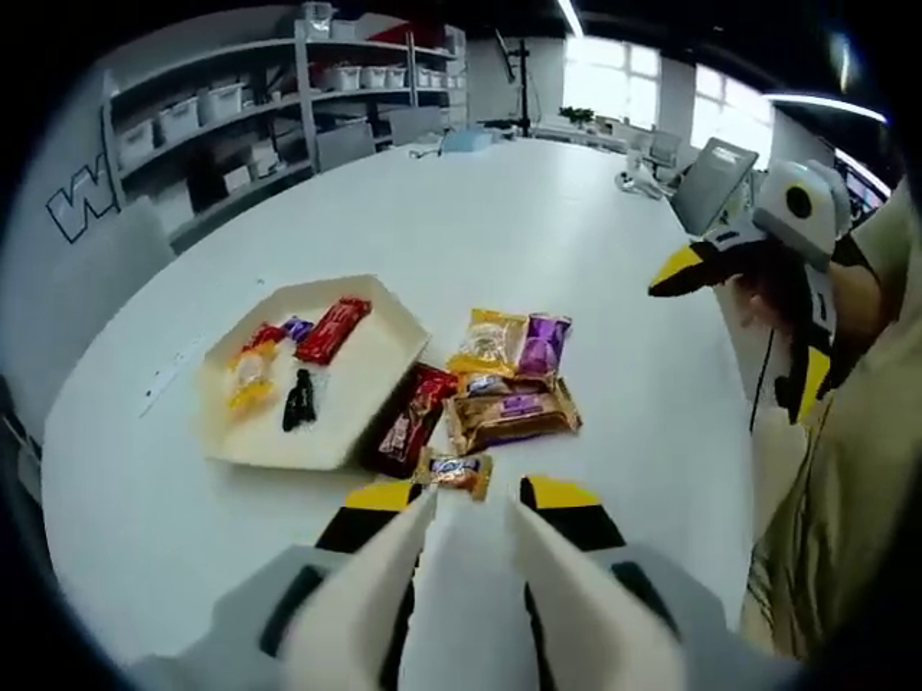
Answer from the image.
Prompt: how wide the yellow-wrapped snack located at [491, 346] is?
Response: 0.044 m.

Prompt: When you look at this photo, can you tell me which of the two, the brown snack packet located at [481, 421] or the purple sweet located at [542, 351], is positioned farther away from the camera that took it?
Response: The purple sweet.

